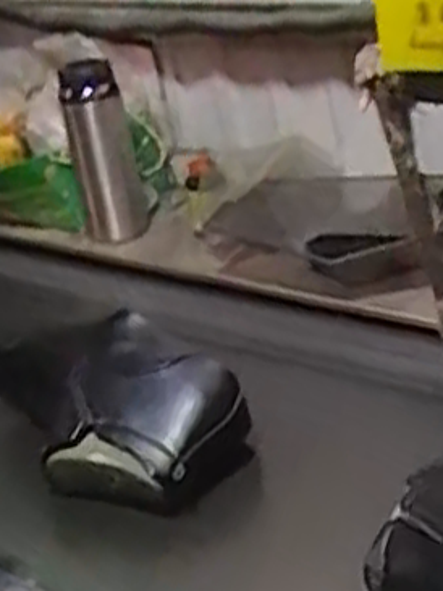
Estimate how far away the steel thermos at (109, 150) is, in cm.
131.4
